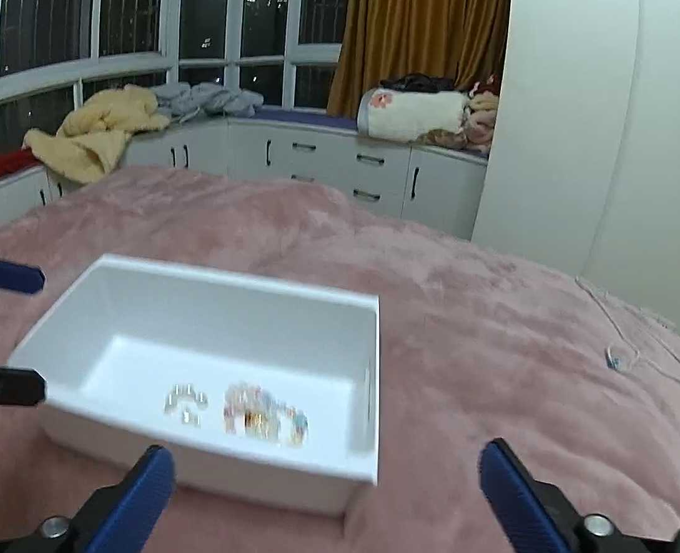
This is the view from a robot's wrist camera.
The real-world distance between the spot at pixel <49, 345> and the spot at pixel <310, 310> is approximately 0.244 metres.
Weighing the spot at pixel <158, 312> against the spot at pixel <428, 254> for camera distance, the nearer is the spot at pixel <158, 312>.
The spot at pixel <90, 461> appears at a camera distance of 0.252 metres.
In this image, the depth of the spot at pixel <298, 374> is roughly 0.386 metres.
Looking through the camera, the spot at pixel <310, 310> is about 0.348 metres away.
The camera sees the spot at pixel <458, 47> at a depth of 1.636 metres.
